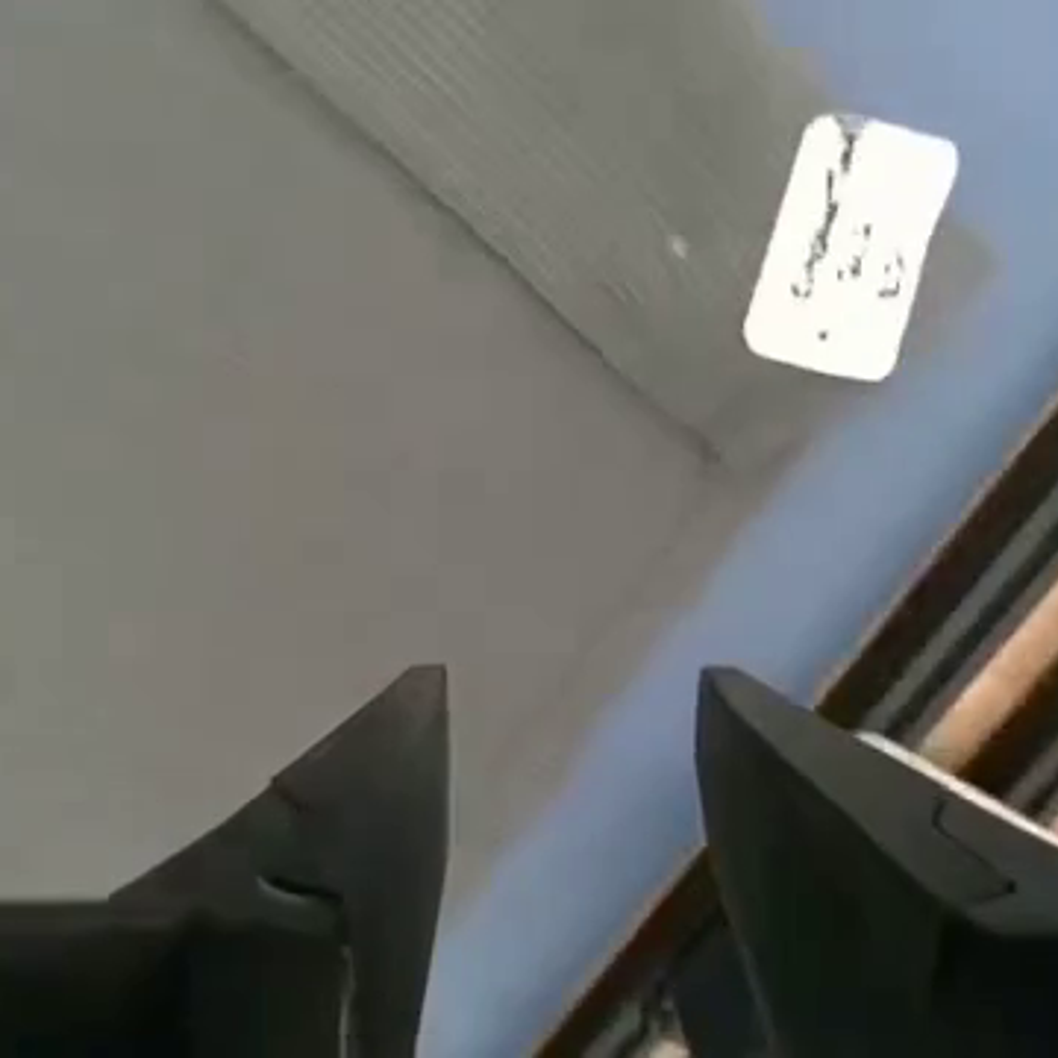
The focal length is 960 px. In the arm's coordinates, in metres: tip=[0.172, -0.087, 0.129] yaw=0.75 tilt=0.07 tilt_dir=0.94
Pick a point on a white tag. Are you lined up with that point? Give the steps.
White tag: pixel (853, 248)
Spot straight below the gripper: (491, 420)
Offset right in the image ≈ 0.088 m
Offset up in the image ≈ 0.041 m
Image right, in the arm's axes = (cos(yaw), sin(yaw)) = (cos(0.75), sin(0.75)) = (0.732, 0.682)
Image up, in the arm's axes = (-sin(yaw), cos(yaw)) = (-0.682, 0.732)
Move = offset right × image right + offset up × image up = 0.088 × (0.732, 0.682) + 0.041 × (-0.682, 0.732) = (0.036, 0.090) m
Goal = tip + move = (0.172, -0.087) + (0.036, 0.090) = (0.208, 0.003) m
Length of the move = √(0.036² + 0.090²) = 0.097 m
Lined up (within 0.02 m)? 0.097 ≥ 0.02, so no
